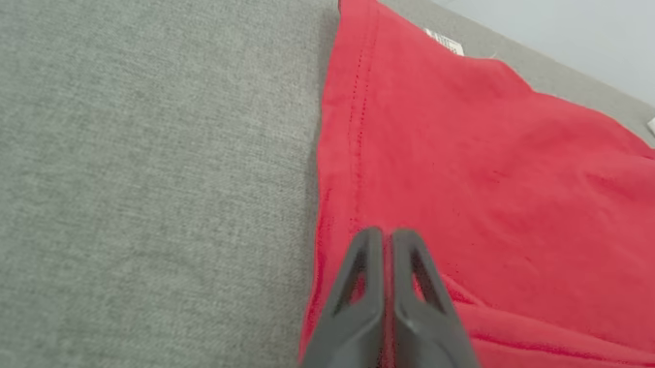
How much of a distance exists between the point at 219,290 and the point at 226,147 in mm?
51

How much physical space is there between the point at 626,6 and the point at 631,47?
5.8 centimetres

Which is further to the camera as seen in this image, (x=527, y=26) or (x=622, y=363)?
(x=527, y=26)

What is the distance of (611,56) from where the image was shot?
55.2 centimetres

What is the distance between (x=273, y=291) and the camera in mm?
133

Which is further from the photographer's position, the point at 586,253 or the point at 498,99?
the point at 498,99

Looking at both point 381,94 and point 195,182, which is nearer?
point 195,182

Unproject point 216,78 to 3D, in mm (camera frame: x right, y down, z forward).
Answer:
(-40, -38, 177)

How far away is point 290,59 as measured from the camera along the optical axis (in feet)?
0.664

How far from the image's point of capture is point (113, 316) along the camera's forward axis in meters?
0.115

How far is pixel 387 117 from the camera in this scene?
199 mm

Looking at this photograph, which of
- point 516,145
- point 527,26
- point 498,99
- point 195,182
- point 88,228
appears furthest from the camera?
point 527,26

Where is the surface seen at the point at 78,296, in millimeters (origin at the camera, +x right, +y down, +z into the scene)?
(-60, 27, 115)

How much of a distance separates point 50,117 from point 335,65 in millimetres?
110

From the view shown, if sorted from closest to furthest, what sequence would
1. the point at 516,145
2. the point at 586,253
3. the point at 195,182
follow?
the point at 195,182 < the point at 586,253 < the point at 516,145

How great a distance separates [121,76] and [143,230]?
0.059 meters

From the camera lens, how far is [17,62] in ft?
0.493

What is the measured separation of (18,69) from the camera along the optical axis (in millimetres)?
148

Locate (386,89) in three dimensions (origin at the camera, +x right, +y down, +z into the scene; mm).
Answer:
(27, -42, 211)

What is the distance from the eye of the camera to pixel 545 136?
237 millimetres

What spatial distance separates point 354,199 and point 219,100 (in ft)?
0.195

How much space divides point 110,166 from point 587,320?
0.573 feet

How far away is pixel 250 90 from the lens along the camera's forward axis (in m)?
0.180
